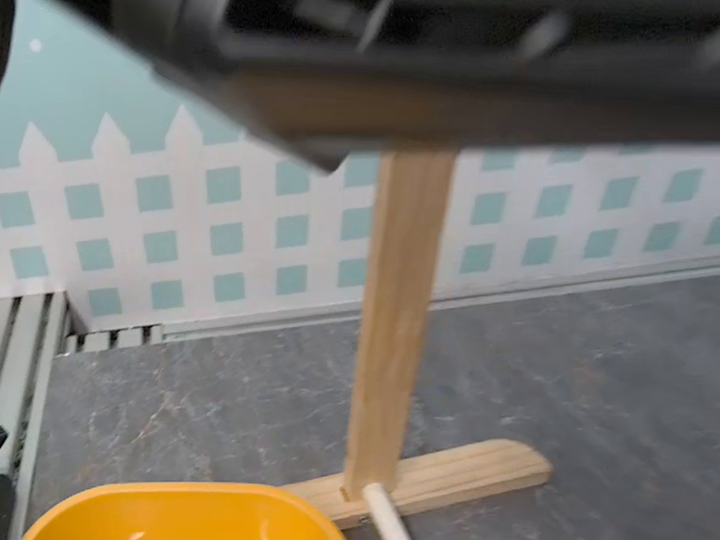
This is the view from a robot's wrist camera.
Question: Report the depth value at the surface at (x=90, y=143). Answer in a sentence.
Answer: From the lens, the surface at (x=90, y=143) is about 0.476 m away.

Question: Distance of the surface at (x=10, y=393) from the lens? Answer in a sentence.
Answer: Seen from the camera, the surface at (x=10, y=393) lies at a depth of 0.423 m.

Question: Where along the depth axis is the surface at (x=252, y=355), counting from the camera? Tell me briefly.
Answer: The camera depth at the surface at (x=252, y=355) is 0.486 m.

Question: What's the depth to the surface at (x=694, y=448)? Answer in a sentence.
Answer: The photo places the surface at (x=694, y=448) at a depth of 0.452 m.

Question: What's the depth of the surface at (x=51, y=398) in this frame? Answer in a sentence.
Answer: In this image, the depth of the surface at (x=51, y=398) is roughly 0.426 m.

Question: Work out how far the surface at (x=14, y=204) is from the surface at (x=694, y=448). Answer in a sentence.
Answer: Measured in 3D, the distance from the surface at (x=14, y=204) to the surface at (x=694, y=448) is 0.519 m.

Question: Quick one: depth of the surface at (x=14, y=204)? Answer in a sentence.
Answer: The distance from the camera to the surface at (x=14, y=204) is 0.477 m.

